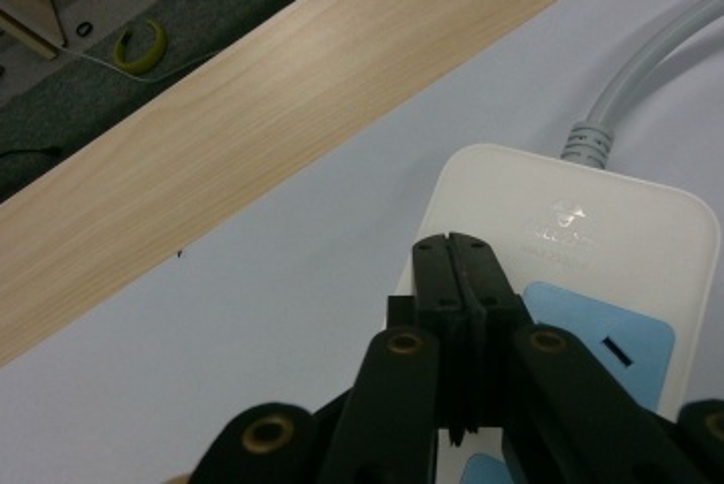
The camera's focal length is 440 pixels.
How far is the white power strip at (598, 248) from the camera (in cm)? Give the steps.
Physical size ~ 7.2 cm
Edge pixels: (464, 150), (700, 323)
Size in the image = sqrt((700 - 464)**2 + (323 - 150)**2) = 293 px
Distance = focal length * physical size / size in the image = 440 * 7.2 / 293 = 10.8 cm
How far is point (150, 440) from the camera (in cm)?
15.2
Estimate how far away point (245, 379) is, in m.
0.150
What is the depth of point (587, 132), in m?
0.125
